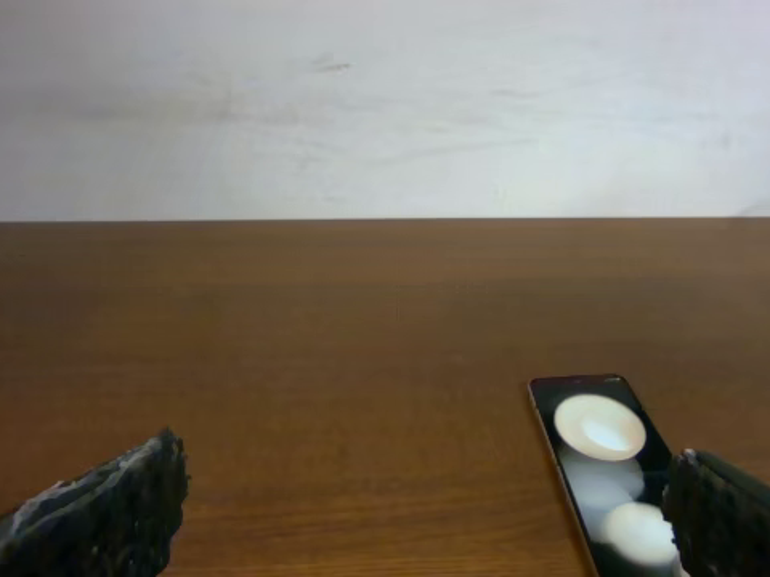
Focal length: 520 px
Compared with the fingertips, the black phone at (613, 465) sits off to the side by 10 centimeters right.
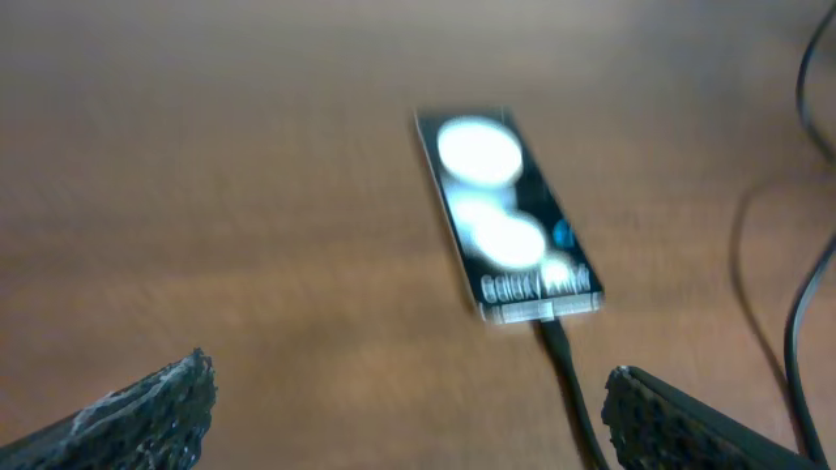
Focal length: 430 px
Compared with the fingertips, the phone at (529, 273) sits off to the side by 6 centimeters right.
